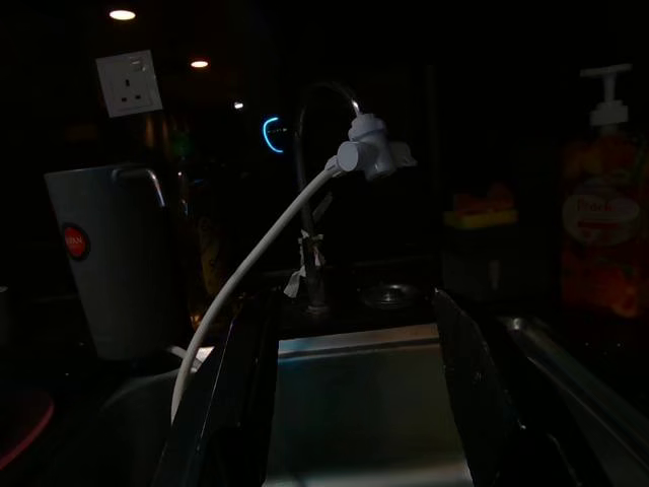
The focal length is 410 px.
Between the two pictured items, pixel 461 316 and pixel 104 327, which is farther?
pixel 104 327

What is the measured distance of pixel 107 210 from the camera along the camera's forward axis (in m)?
0.474

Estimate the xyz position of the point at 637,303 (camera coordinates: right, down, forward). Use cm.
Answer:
(34.6, 7.3, 44.5)

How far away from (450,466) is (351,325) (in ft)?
0.719

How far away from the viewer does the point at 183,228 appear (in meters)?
0.548

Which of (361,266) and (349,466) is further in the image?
(361,266)

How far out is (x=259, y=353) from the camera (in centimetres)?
7.7

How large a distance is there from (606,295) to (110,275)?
22.86 inches

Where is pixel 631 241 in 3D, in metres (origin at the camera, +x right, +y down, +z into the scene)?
(0.331, 0.005, 0.435)

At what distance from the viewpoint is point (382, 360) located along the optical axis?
20.31 inches

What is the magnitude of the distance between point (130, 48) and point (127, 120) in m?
0.100

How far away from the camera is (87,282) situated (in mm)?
497

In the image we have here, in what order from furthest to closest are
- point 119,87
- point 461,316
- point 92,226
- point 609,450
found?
1. point 119,87
2. point 92,226
3. point 609,450
4. point 461,316

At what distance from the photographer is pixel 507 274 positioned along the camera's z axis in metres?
0.545

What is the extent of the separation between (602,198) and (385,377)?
326 mm

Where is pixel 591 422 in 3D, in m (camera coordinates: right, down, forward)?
(0.244, 0.168, 0.367)

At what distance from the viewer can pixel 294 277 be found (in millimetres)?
575

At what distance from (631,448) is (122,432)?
51.6cm

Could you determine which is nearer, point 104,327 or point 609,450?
point 609,450

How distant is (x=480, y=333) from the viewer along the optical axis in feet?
0.265

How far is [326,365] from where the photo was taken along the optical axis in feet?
1.710

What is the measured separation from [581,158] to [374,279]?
31.5 cm

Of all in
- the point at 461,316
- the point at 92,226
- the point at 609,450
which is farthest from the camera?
the point at 92,226
